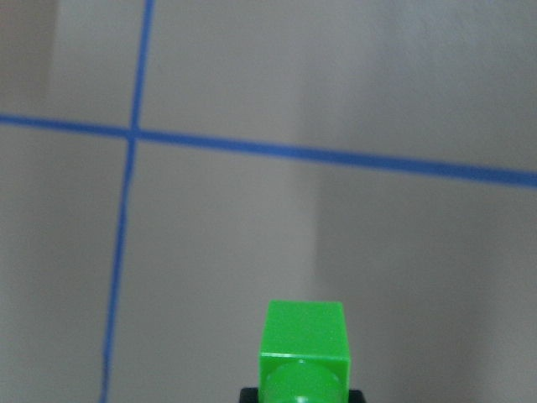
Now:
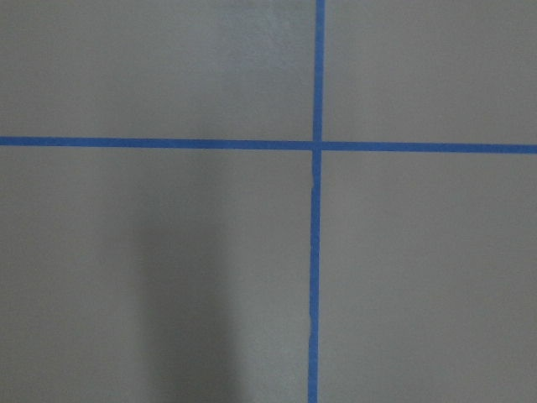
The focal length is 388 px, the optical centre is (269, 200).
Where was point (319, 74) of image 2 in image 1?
out of view
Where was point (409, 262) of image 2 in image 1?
out of view
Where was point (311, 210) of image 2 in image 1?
out of view
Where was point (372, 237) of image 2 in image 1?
out of view
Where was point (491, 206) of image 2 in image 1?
out of view
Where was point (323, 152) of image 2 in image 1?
out of view
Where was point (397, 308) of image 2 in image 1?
out of view
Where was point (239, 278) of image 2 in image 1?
out of view
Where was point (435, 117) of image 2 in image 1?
out of view
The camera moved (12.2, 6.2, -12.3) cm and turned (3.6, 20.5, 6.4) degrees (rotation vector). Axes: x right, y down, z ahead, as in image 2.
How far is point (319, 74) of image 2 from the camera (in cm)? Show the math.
Same point in image 1: out of view, so can't triangulate
Estimated depth ≈ 42.0 cm
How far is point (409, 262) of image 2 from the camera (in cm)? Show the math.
Same point in image 1: out of view, so can't triangulate
Estimated depth ≈ 41.2 cm
